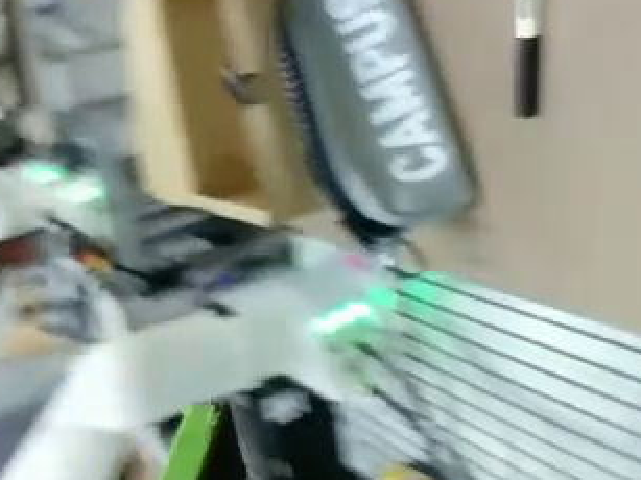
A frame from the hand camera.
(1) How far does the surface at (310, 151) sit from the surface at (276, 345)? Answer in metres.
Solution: 0.473 metres
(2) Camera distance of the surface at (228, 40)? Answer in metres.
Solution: 0.794 metres
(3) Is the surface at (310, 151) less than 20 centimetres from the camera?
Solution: Nope
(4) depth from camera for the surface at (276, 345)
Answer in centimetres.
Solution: 95.2 centimetres
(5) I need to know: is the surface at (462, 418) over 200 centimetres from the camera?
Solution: Nope
